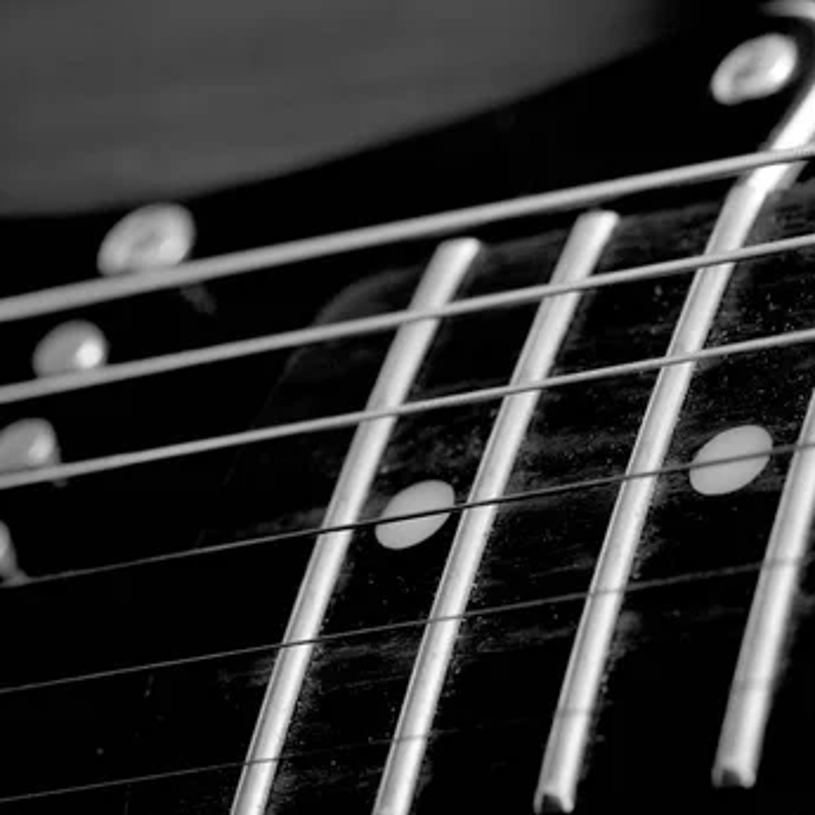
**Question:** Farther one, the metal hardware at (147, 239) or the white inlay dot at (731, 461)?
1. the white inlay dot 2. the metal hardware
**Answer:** 2. the metal hardware

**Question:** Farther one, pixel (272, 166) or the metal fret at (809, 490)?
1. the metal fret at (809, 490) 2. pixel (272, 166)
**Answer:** 2. pixel (272, 166)

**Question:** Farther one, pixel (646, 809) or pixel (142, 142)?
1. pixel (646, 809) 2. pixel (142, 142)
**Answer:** 2. pixel (142, 142)

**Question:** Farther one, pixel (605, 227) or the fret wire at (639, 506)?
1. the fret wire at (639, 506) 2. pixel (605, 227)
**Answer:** 2. pixel (605, 227)

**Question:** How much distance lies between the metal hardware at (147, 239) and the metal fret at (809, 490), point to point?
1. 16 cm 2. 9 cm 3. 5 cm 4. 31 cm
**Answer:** 2. 9 cm

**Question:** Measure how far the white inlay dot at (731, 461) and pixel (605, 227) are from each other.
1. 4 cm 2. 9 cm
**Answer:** 1. 4 cm

